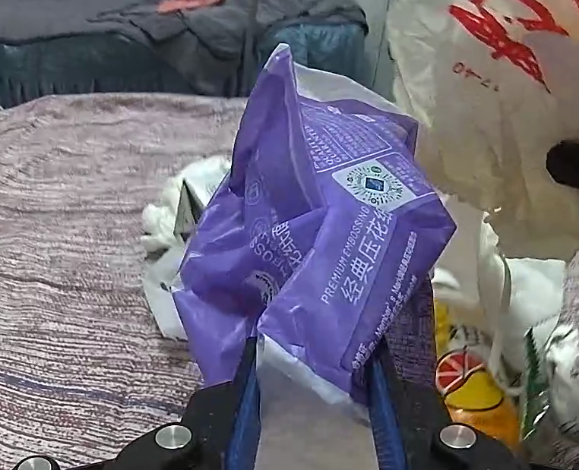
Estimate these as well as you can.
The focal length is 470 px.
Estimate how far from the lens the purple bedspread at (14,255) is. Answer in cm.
It's roughly 29.6 centimetres from the lens.
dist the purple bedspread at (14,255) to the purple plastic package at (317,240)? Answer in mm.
Close to 277 millimetres.
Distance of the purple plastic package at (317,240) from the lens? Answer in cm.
Depth: 11.1 centimetres.
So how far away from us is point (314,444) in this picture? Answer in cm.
About 11.2 centimetres.
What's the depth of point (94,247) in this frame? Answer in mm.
The camera is 305 millimetres from point (94,247).
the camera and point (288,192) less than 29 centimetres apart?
Yes.
